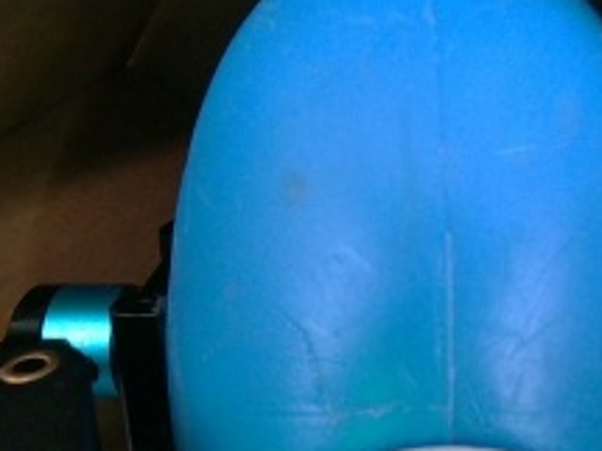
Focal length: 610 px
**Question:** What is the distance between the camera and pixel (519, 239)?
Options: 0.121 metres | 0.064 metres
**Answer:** 0.064 metres

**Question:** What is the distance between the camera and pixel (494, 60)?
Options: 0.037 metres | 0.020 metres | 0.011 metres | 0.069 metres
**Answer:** 0.069 metres

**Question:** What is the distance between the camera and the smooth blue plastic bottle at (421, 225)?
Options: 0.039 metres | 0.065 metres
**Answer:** 0.065 metres

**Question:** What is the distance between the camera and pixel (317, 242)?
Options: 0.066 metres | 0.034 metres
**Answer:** 0.066 metres

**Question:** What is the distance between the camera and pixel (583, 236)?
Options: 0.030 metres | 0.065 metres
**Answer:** 0.065 metres

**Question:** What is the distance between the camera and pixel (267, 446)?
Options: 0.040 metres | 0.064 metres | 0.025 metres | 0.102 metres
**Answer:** 0.064 metres

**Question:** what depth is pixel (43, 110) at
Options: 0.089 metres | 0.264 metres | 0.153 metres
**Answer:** 0.153 metres

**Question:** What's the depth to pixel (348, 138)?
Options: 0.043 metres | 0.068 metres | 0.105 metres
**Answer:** 0.068 metres

